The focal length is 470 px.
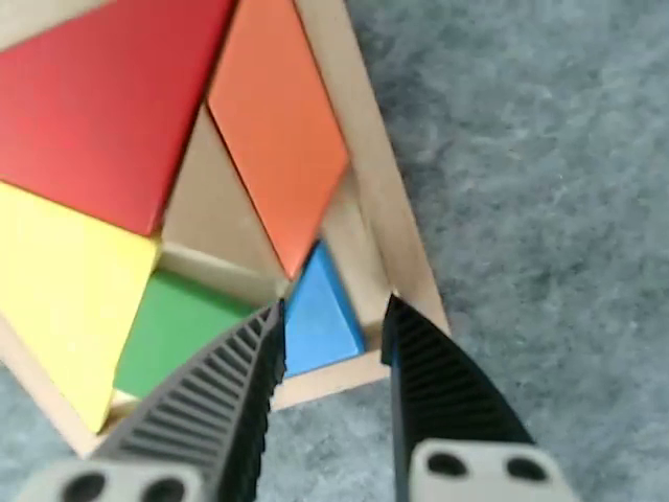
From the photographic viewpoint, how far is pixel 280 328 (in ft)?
0.381

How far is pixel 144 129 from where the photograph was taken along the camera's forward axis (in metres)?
0.110

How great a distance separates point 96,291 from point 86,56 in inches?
2.34

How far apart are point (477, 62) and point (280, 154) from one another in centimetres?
5.1

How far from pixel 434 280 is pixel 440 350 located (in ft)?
0.113

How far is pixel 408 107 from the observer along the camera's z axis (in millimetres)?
115

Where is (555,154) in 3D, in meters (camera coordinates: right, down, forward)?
(0.056, -0.025, 0.120)

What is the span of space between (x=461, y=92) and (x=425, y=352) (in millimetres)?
62

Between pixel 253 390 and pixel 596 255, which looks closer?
pixel 253 390

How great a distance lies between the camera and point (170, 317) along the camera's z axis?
129mm

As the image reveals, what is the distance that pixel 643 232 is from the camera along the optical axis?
5.07 inches

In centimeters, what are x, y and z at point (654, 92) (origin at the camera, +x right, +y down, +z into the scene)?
(7.8, -3.9, 11.4)

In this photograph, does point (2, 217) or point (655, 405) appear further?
point (655, 405)

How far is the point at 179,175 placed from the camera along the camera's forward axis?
0.116 metres

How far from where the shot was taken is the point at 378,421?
0.152 meters

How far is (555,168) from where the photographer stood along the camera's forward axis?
122 mm

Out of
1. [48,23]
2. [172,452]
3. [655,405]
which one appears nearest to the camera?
[172,452]
